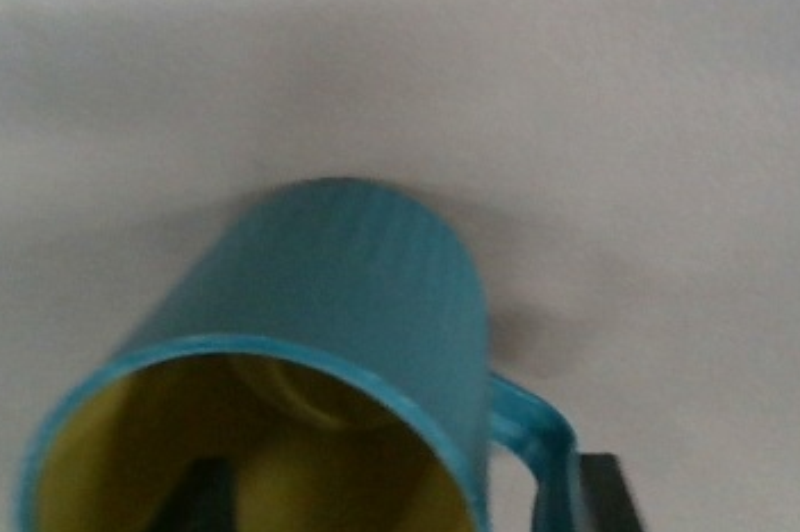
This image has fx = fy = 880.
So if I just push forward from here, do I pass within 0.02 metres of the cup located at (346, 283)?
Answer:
nope
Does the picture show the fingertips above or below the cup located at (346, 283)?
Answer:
below
